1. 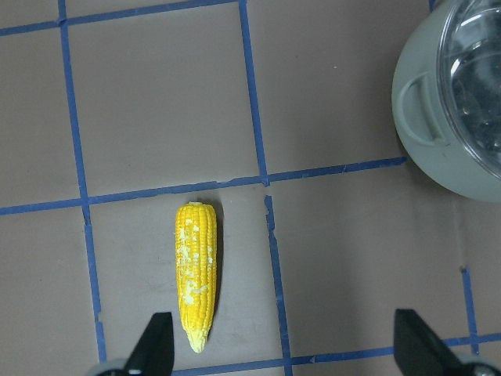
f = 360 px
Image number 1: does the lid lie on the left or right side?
right
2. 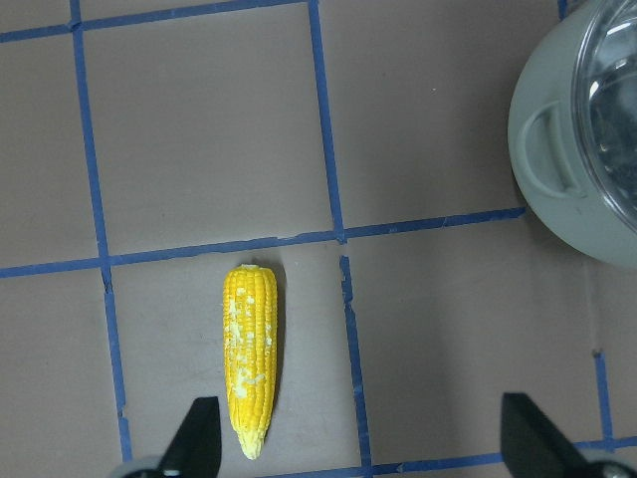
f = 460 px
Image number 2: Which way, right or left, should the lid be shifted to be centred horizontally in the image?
left
